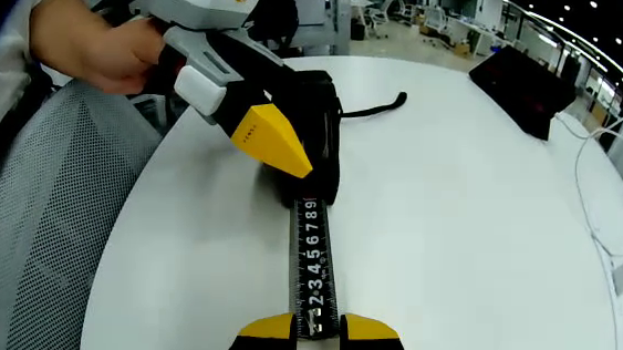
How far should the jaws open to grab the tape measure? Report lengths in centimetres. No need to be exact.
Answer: 2cm
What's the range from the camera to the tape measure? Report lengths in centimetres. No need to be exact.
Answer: 11cm
